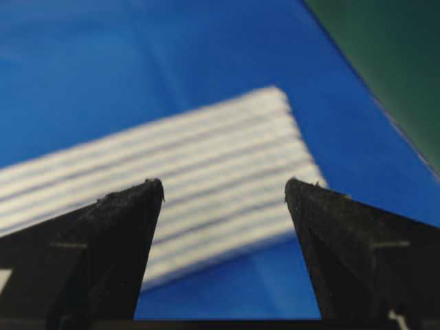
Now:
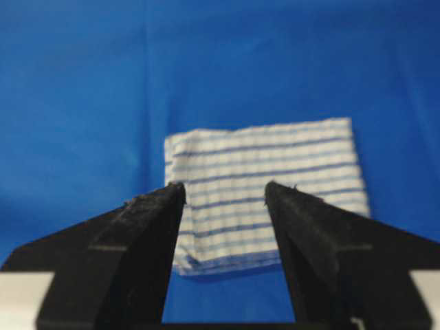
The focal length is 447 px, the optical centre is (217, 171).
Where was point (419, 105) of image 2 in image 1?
[182, 105]
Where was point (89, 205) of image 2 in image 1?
out of view
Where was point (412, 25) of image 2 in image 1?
[163, 22]
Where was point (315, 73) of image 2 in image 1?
[65, 95]
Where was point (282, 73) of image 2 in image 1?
[27, 104]
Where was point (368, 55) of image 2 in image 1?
[121, 63]
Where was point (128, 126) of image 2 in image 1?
out of view
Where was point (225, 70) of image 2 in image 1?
out of view
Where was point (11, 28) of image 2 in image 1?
out of view
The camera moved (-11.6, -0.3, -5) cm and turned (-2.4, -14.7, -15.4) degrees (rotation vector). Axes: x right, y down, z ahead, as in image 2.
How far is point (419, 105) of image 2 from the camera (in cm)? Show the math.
In image 1: (182, 105)
Lens distortion: small
With the camera's turn undone = (182, 105) rotated by (2.4, 14.7, 15.4) degrees = (318, 93)
Parallax in x = 318 - 419 = -101 px
Pixels from centre = 318 - 217 = 101 px
Depth = (focal length × move right - pixels from centre × move ahead) / parallax = (447 × (-11.6) - 101 × (-5)) / (-101) = (-5185.2 - (-505)) / (-101) = -4680.2 / (-101) = 46.3 cm
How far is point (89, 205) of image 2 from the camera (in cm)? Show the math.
In image 1: out of view, so can't triangulate
Depth ≈ 43.0 cm
